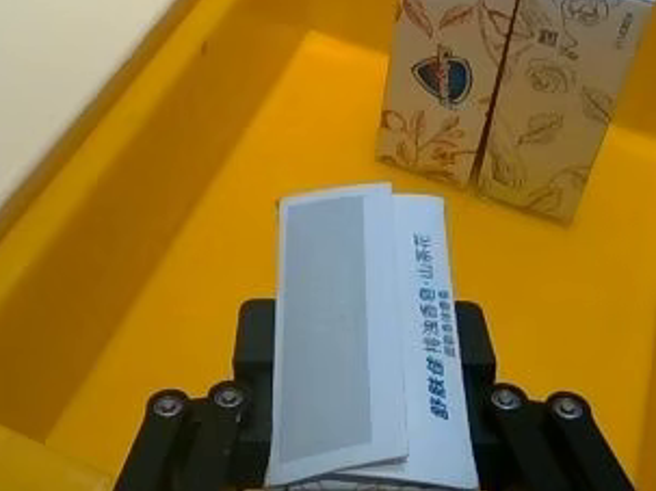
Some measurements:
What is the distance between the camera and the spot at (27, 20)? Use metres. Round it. 0.36 m
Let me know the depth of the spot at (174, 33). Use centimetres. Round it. 25 cm
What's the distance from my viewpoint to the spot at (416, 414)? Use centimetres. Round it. 15 cm
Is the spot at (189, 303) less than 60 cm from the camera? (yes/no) yes
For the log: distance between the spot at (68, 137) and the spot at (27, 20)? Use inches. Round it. 7 in
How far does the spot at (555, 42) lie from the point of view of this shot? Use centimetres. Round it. 24 cm
